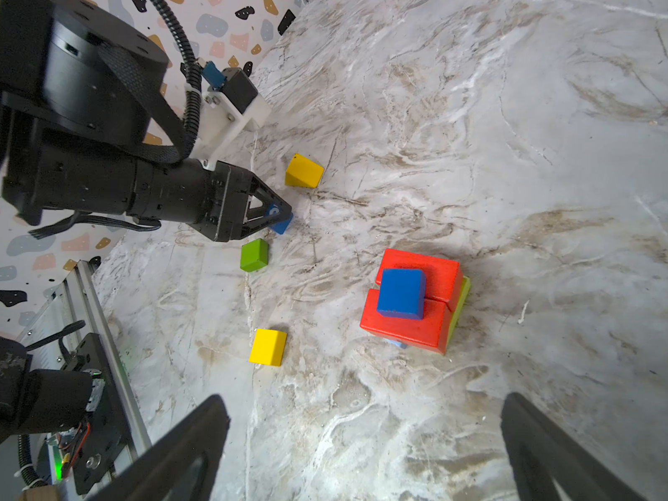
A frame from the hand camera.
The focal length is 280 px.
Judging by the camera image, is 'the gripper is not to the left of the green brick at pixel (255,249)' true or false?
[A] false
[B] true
B
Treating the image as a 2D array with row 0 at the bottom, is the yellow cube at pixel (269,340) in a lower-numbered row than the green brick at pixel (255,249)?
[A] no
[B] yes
B
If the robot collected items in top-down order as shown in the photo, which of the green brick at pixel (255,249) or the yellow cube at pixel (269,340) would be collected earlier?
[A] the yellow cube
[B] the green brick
B
